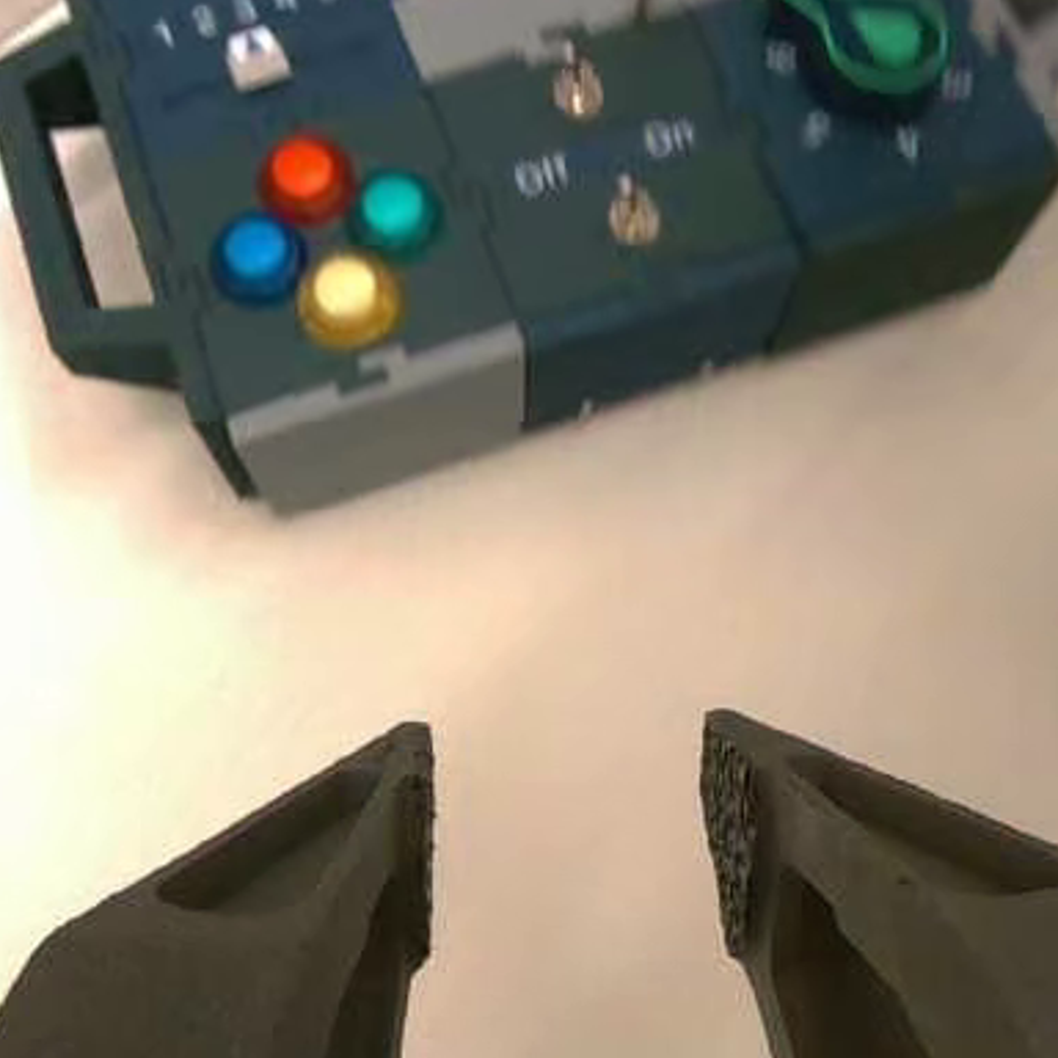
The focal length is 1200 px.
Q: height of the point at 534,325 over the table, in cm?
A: 8.7 cm
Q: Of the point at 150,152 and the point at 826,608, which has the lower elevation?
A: The point at 826,608
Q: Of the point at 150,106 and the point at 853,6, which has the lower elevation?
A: The point at 150,106
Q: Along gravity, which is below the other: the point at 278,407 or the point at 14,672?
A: The point at 14,672
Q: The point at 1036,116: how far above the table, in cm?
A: 8.8 cm
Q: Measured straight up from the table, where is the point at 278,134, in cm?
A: 8.7 cm
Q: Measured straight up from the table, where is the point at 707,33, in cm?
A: 8.7 cm
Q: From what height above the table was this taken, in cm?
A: 44.4 cm
